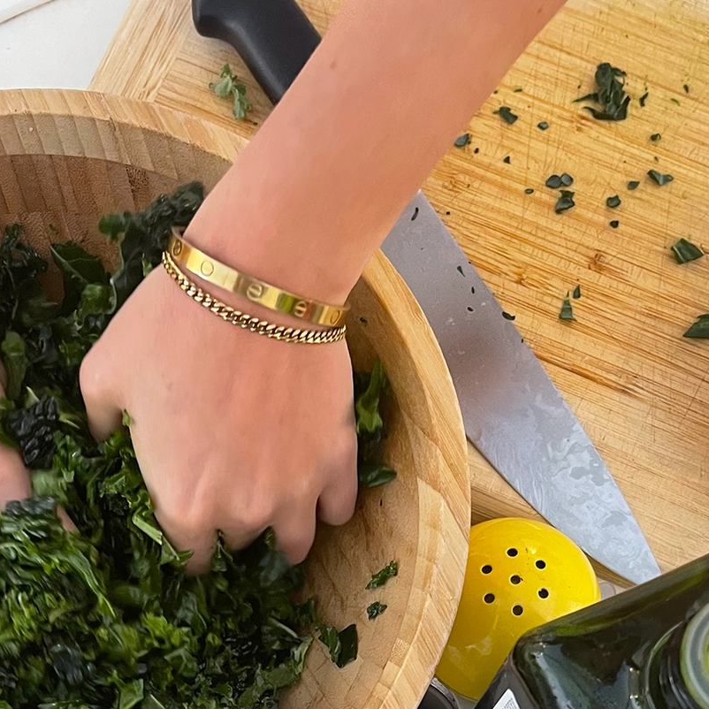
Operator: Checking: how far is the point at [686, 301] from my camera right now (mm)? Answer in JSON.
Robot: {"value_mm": 507}
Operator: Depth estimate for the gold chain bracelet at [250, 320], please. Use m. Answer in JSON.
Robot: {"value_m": 0.351}
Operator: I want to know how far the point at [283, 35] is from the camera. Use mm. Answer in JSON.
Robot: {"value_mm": 461}
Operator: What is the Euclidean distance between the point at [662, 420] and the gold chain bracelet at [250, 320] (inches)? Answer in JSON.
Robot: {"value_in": 7.8}
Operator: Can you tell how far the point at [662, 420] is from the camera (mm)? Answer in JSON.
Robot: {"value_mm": 497}
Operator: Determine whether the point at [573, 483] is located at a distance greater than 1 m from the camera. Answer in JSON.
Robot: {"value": false}
